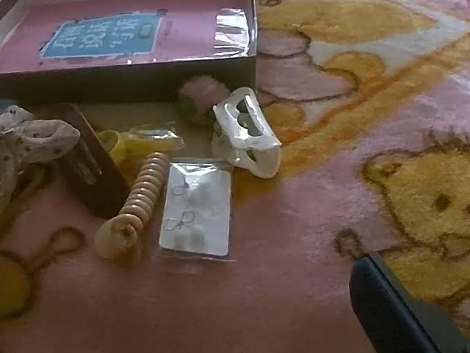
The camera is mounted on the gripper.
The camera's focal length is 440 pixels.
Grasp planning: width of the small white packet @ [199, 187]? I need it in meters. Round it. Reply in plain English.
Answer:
roughly 0.04 m
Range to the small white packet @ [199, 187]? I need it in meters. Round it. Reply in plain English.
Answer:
Approximately 0.27 m.
